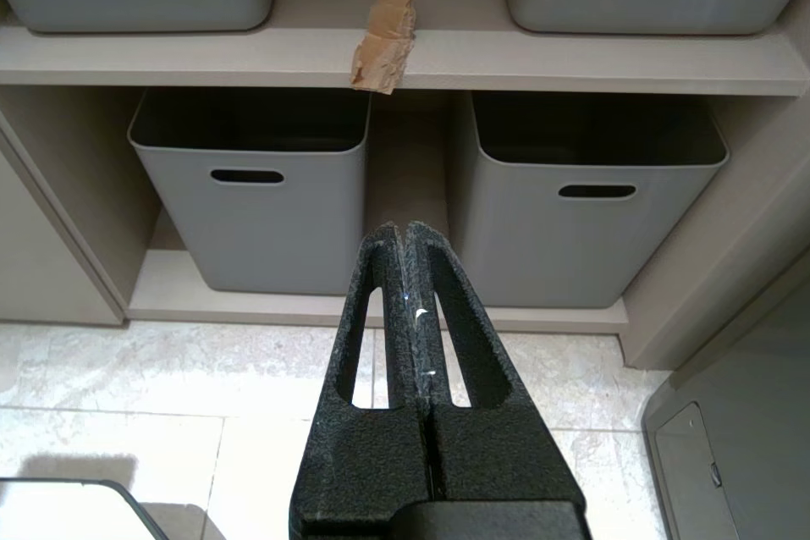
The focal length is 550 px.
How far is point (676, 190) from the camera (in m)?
0.57
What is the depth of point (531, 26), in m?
0.48
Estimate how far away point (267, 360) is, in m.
0.80
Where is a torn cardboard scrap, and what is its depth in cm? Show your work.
Location: (383, 48)
Opposite edges: (368, 25), (413, 40)
Size in the image = √((413 - 368)² + (40 - 25)²) = 47 px
True size ≈ 4.2 cm
Distance = focal length · true size / size in the image = 550 · 4.2 / 47 = 49.1 cm
